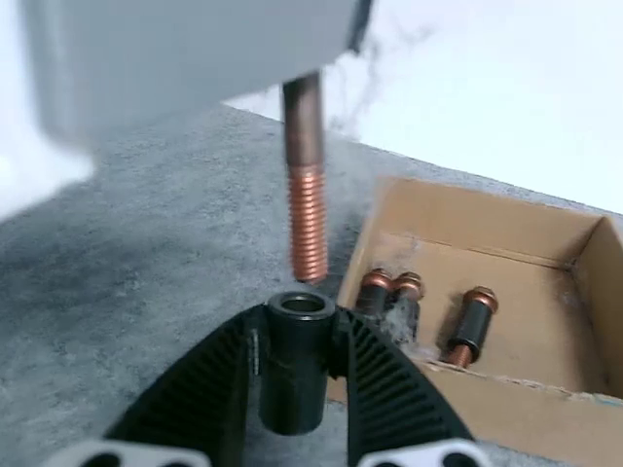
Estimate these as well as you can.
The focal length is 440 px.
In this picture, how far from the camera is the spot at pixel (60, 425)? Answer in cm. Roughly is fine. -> Roughly 19 cm.
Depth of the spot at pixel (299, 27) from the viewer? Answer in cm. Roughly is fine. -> Maybe 7 cm.
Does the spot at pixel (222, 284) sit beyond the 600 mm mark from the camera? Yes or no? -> no
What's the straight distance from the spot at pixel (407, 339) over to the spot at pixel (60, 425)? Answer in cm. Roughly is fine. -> ~17 cm
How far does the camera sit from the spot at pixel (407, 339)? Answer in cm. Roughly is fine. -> 23 cm, roughly.
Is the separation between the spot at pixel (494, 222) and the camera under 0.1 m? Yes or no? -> no
